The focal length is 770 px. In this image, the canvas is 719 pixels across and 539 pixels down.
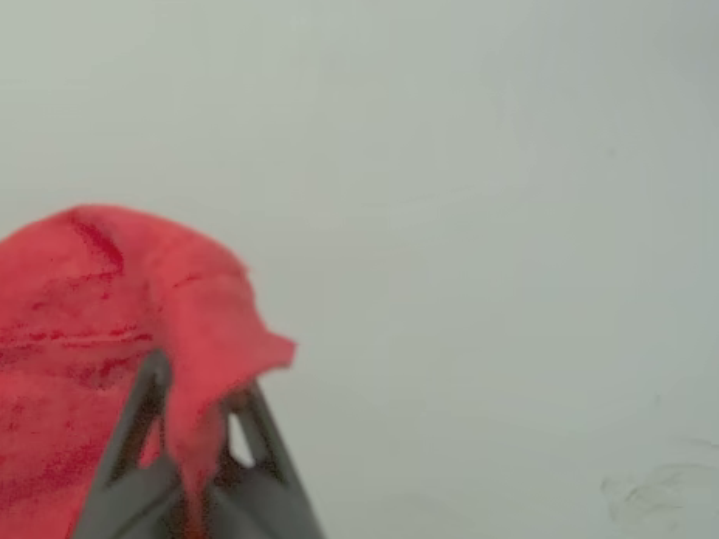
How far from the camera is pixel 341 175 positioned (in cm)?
59.2

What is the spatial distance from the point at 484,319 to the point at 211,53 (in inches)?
11.48

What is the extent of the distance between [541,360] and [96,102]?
1.318ft

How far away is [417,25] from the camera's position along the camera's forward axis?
56.2cm

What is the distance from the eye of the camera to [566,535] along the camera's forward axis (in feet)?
2.246

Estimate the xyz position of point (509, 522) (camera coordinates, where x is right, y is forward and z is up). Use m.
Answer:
(0.126, 0.681, -0.218)

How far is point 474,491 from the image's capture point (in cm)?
67.2

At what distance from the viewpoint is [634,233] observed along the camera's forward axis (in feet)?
1.989

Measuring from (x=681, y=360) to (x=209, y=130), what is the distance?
0.398 m

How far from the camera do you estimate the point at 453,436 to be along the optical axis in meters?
0.657

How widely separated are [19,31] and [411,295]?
1.204ft

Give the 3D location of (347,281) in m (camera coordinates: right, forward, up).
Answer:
(-0.011, 0.616, -0.009)

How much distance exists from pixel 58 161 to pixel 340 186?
0.225 metres

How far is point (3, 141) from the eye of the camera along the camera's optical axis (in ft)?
1.904

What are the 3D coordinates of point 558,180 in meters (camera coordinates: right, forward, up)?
(0.138, 0.595, 0.063)

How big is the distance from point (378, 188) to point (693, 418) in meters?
0.306

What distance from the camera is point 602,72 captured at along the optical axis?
57.2 cm

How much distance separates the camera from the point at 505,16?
1.839ft
